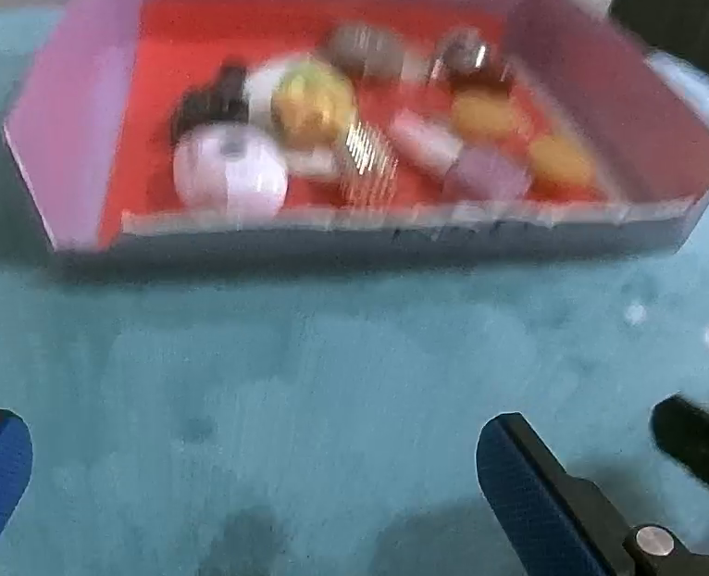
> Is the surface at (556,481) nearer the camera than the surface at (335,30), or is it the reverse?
surface at (556,481)
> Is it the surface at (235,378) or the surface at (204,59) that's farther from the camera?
surface at (204,59)
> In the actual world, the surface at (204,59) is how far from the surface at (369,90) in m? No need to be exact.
0.10
